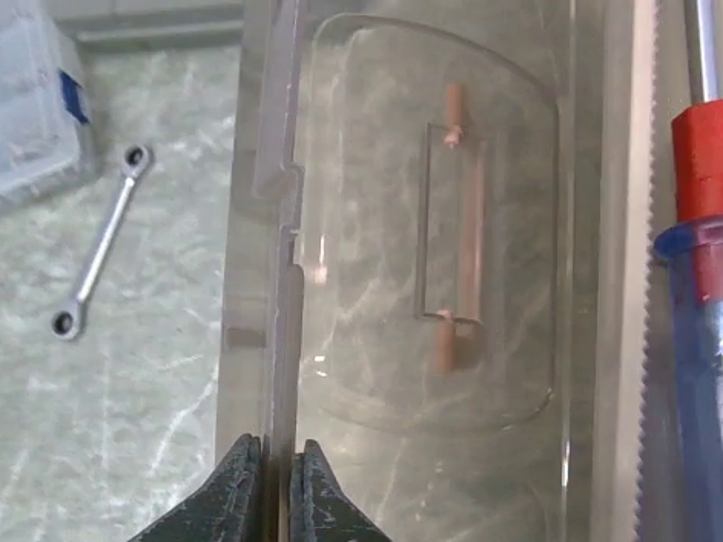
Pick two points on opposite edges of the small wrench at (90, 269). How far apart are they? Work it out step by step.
True span ≈ 14.0 cm
Opposite edges: (61, 338), (145, 146)
Apparent span = √((145 − 61)² + (338 − 146)²) = 210 px
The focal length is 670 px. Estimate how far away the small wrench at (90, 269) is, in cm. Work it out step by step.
Depth = focal length × true span ÷ apparent span = 670 × 14.0 ÷ 210 = 44.7 cm
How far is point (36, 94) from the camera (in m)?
0.42
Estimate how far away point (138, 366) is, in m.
0.43
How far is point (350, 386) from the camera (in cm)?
35.8
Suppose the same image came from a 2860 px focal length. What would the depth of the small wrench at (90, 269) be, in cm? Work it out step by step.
Depth = focal length × true span ÷ apparent span = 2860 × 14.0 ÷ 210 = 190.7 cm
